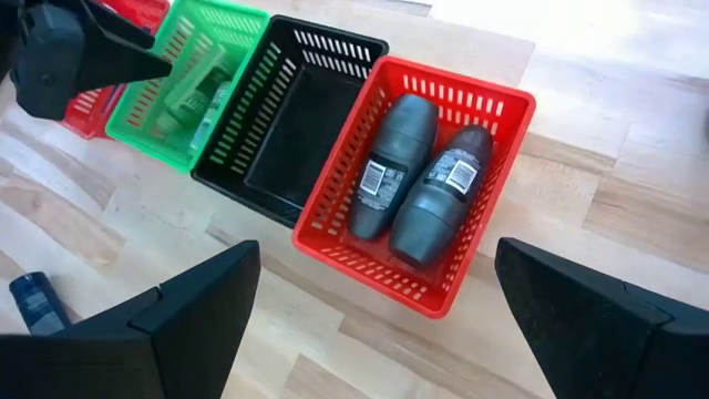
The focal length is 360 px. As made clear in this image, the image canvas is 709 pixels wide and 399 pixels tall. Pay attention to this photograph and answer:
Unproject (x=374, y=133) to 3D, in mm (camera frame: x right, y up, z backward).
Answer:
(18, 51, -290)

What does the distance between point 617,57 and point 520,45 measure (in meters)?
0.071

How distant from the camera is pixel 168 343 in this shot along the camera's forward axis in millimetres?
62

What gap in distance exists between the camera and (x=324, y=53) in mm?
315

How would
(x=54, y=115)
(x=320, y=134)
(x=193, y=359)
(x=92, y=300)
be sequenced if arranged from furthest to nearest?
(x=92, y=300)
(x=320, y=134)
(x=54, y=115)
(x=193, y=359)

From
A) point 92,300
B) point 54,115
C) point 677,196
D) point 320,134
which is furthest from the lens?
point 92,300

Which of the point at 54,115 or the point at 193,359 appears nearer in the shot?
the point at 193,359

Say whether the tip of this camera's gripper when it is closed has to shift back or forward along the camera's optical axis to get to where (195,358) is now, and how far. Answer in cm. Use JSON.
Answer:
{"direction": "back", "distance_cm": 3.8}

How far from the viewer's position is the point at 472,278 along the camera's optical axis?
0.879 ft

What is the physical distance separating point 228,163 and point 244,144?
0.073 feet

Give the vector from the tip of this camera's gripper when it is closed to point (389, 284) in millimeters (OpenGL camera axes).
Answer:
(14, -39, -130)

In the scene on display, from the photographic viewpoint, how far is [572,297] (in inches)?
3.01

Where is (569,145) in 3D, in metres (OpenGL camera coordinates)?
(0.164, 0.039, -0.271)

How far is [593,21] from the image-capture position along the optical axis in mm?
288

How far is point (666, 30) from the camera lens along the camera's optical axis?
0.272 metres

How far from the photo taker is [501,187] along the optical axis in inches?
8.62

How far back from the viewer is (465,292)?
10.51 inches

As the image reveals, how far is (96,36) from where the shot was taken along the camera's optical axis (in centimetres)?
24.5

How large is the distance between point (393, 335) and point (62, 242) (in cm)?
37.2

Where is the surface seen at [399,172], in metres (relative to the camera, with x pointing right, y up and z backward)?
(0.034, 0.018, -0.263)

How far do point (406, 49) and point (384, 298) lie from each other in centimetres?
21.9

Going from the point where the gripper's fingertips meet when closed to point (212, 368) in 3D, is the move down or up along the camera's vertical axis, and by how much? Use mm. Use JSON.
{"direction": "down", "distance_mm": 18}

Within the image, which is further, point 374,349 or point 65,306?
point 65,306

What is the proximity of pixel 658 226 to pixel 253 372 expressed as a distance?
320mm

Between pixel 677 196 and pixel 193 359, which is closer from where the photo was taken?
pixel 193 359

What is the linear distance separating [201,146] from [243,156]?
43 mm

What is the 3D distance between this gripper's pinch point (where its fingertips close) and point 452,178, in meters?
0.156
